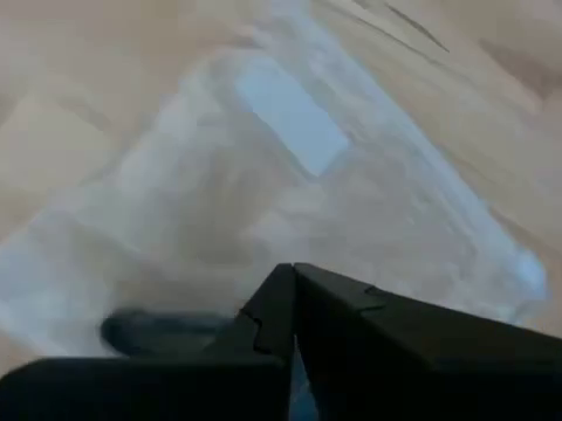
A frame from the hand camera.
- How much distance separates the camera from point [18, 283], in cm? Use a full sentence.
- The z-distance from the camera to point [18, 283] is 12.7cm.
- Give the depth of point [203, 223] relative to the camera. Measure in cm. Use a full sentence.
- Measured from the camera, point [203, 223] is 13.9cm away.
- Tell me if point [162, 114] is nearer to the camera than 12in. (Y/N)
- Y.
